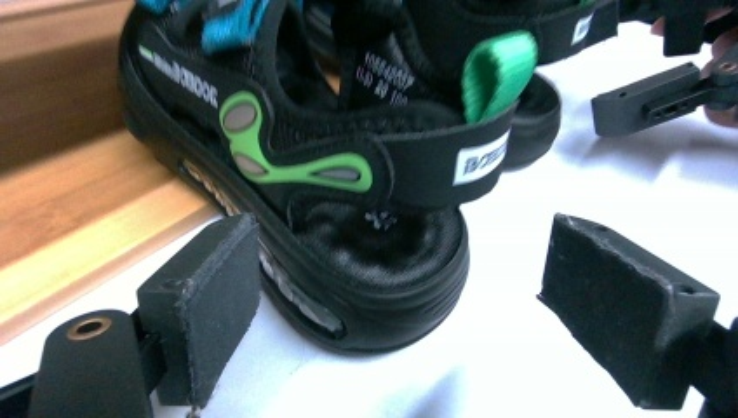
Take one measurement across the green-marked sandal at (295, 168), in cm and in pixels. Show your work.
Physical size ≈ 13.7 cm
Endpoints: (125, 105), (465, 231)
Apparent size = √((465 - 125)² + (231 - 105)²) = 363 px
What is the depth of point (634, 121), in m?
0.176
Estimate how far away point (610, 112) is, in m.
0.174
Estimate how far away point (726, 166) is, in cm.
23.3
